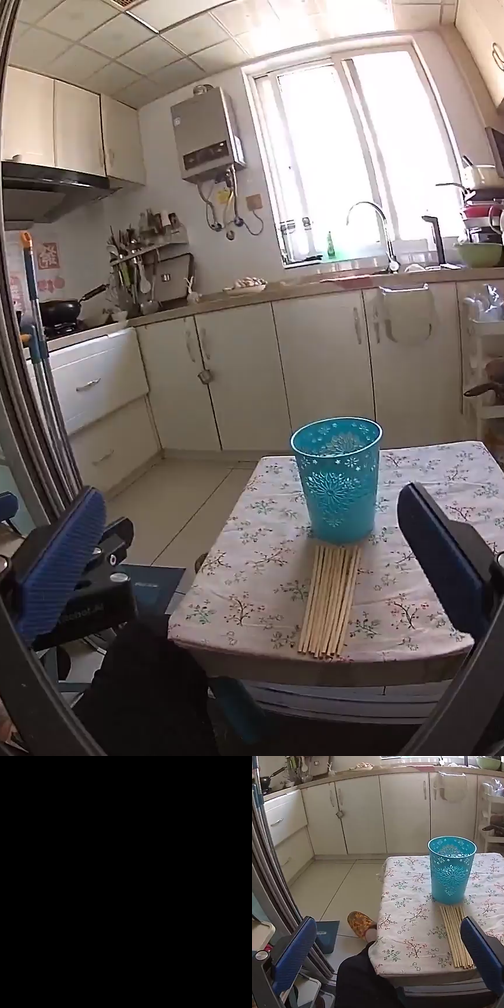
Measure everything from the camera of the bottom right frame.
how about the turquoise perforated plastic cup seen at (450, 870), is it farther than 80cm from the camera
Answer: no
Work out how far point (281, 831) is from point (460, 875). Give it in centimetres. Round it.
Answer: 125
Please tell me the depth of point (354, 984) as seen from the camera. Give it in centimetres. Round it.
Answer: 33
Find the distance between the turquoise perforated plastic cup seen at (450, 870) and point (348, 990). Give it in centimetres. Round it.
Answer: 36
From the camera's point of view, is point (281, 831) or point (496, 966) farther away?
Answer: point (281, 831)
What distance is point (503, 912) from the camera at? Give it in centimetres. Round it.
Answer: 40
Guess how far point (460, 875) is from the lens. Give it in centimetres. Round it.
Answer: 41
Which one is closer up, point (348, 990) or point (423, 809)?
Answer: point (348, 990)
